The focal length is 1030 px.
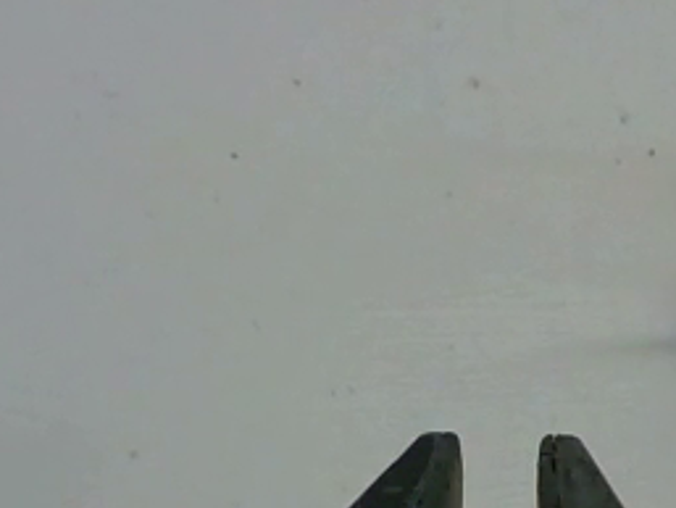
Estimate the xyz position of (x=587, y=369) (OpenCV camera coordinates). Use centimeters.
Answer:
(11.8, 5.5, 47.6)

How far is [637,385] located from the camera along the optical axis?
0.474 meters

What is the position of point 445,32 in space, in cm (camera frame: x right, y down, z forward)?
(6.2, -12.5, 59.4)

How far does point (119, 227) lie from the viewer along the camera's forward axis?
1.612 feet

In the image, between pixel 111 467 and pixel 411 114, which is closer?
pixel 111 467

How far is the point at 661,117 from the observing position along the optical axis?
579 millimetres

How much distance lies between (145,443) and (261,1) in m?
0.266

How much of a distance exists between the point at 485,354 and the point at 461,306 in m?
0.027

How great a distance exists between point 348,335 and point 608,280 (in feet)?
0.452

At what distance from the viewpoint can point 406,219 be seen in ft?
1.687

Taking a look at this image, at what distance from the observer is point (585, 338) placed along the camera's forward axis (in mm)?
486

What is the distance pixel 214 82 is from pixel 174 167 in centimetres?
5.9

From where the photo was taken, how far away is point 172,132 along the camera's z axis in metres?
0.526

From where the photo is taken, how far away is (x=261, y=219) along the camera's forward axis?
0.504 meters

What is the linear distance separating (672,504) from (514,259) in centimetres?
14.3

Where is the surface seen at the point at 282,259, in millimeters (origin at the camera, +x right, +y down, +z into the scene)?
(-24, 3, 492)

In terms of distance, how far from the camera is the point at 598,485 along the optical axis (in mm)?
111

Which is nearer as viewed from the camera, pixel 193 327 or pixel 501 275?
pixel 193 327

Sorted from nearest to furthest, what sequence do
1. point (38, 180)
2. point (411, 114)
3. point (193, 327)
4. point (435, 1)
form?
point (193, 327)
point (38, 180)
point (411, 114)
point (435, 1)

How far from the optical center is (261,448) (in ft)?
1.432

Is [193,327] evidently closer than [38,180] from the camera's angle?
Yes

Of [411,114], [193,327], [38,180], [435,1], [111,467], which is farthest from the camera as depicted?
[435,1]

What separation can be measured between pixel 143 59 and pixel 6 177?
9.7 centimetres
